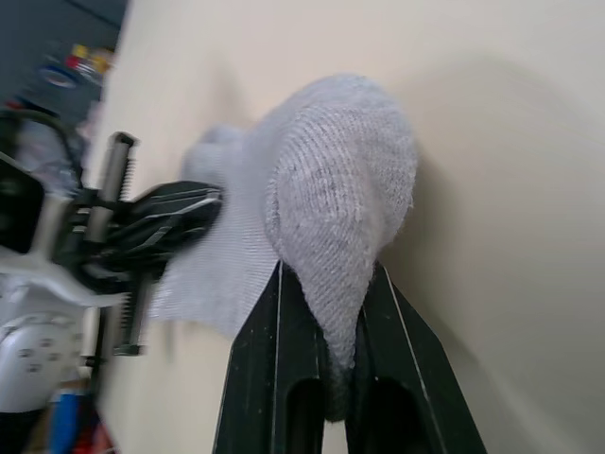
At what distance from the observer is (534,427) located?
77 mm

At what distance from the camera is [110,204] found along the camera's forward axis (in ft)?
0.655

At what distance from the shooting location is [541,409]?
7.7 cm

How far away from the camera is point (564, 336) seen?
0.076 meters

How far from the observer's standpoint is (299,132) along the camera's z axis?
73 millimetres

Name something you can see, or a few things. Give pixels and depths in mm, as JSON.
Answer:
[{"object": "socks", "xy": [335, 203], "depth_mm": 63}]

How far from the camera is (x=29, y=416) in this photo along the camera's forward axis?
0.276 m

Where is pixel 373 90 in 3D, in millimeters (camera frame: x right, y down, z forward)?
(15, -29, 80)

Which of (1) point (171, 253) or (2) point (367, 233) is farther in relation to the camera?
(1) point (171, 253)

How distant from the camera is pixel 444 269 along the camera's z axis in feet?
0.313

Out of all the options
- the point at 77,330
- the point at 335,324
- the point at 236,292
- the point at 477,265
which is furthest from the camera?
the point at 77,330

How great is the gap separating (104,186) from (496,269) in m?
0.198

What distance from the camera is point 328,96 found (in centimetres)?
8.1

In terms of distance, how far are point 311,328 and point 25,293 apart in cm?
27.3

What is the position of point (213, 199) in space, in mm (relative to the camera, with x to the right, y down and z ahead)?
(-43, -12, 177)

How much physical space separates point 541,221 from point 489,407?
1.73 inches

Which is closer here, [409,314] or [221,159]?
[409,314]

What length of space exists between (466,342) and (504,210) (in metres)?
0.033
